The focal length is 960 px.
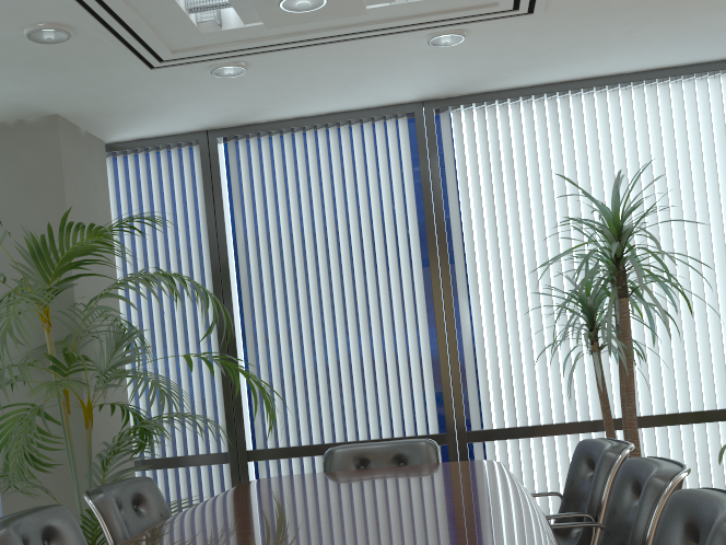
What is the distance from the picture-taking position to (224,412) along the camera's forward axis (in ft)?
21.8

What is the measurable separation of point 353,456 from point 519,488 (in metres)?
1.67

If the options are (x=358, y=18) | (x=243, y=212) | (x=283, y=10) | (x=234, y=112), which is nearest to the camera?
(x=283, y=10)

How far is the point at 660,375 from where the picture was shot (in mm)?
6442

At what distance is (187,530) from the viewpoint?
346 centimetres

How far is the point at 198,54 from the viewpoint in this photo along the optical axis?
5215 millimetres

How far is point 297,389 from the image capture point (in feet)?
22.1

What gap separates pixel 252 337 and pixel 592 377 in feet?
7.71

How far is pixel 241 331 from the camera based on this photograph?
683 cm

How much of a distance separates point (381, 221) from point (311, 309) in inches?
30.9

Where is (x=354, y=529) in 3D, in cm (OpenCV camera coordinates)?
(-3, 85, 315)

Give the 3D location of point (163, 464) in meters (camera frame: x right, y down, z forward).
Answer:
(-1.41, 1.35, 6.68)

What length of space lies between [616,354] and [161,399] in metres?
2.93

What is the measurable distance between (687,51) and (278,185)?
9.20 ft

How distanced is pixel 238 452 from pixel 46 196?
2137 mm

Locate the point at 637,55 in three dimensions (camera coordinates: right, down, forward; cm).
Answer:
(170, -134, 617)

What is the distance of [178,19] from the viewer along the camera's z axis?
15.5 feet

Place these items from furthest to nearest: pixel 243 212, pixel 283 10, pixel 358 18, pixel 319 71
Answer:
pixel 243 212 → pixel 319 71 → pixel 358 18 → pixel 283 10

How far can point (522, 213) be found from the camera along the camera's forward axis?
6.67 meters

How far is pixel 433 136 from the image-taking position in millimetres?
6650

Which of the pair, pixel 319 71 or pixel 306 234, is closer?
pixel 319 71

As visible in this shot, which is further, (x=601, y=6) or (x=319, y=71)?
(x=319, y=71)

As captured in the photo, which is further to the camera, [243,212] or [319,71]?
[243,212]
